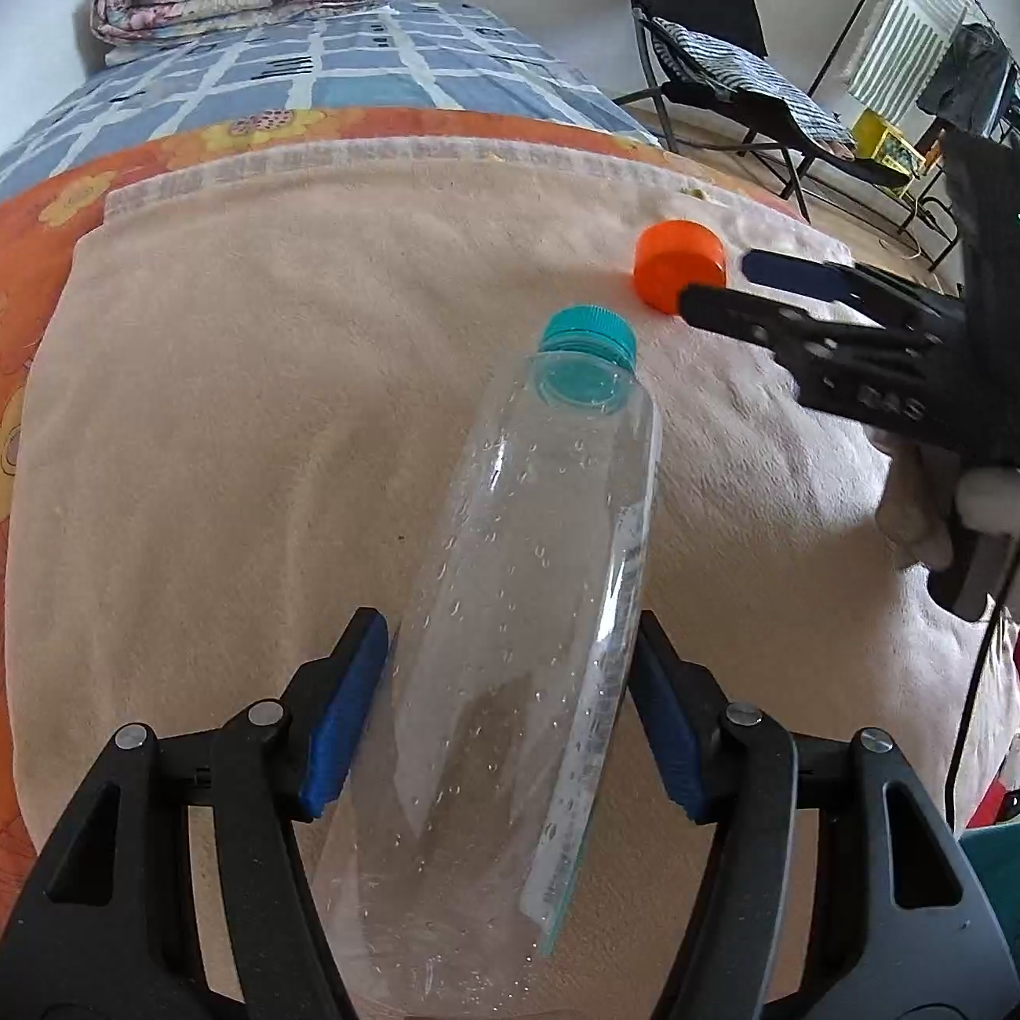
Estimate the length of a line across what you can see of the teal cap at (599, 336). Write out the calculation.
Real size ≈ 2.9 cm
Endpoints: (547, 324), (636, 345)
Apparent size = √((636 − 547)² + (345 − 324)²) = 91 px
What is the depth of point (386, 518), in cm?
14.5
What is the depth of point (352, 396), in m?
0.160
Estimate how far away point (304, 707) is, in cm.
7.6
